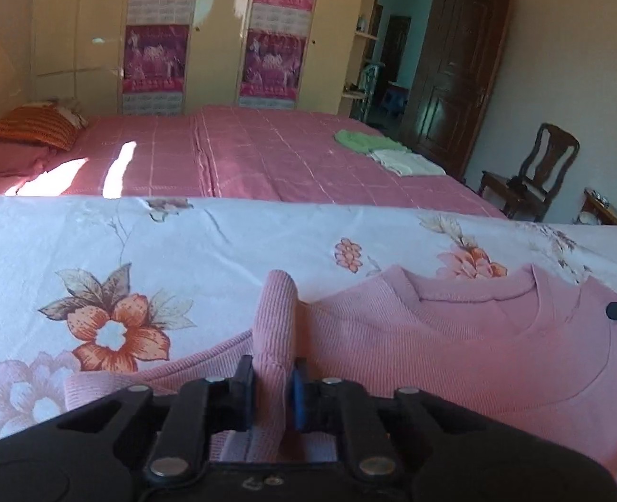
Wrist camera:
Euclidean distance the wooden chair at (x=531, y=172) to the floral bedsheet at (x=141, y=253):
2810 millimeters
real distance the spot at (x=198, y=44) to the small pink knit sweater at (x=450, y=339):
2192 millimeters
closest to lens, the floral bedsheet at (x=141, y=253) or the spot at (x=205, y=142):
the floral bedsheet at (x=141, y=253)
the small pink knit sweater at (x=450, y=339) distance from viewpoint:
204 millimeters
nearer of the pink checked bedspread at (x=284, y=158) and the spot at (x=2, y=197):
the spot at (x=2, y=197)
